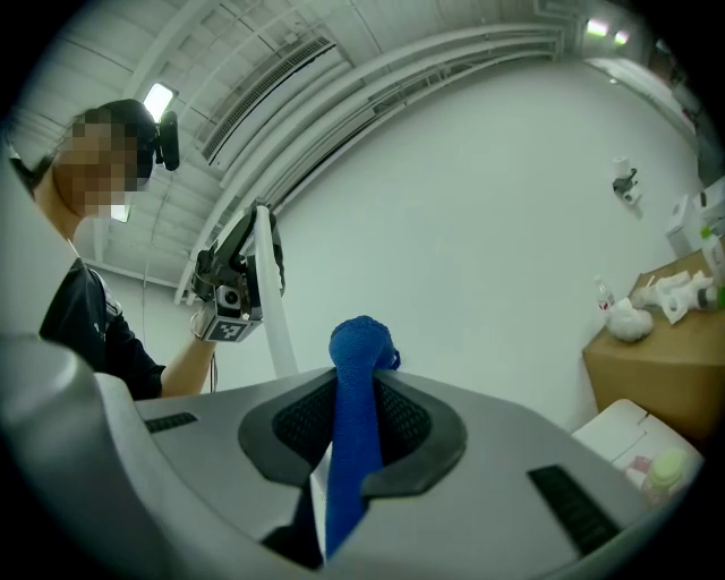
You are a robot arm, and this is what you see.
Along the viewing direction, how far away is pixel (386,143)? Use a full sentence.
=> Pixel (386,143) sits 1091 mm from the camera.
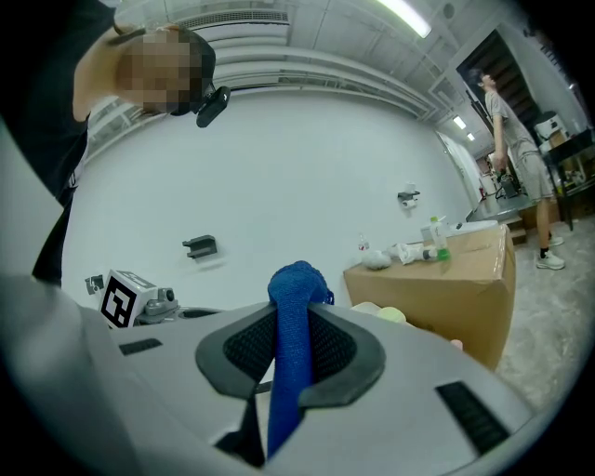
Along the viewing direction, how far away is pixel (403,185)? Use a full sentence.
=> Pixel (403,185) sits 1219 mm from the camera.
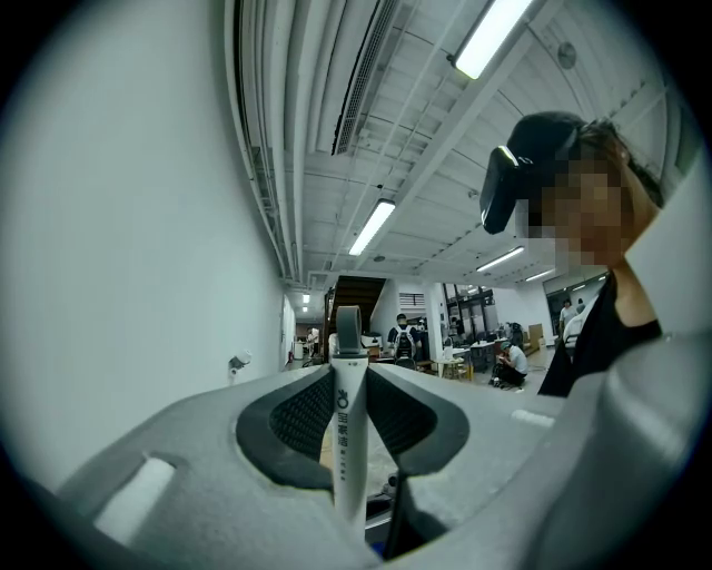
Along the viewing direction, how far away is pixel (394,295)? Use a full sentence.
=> Pixel (394,295) sits 4120 mm from the camera.
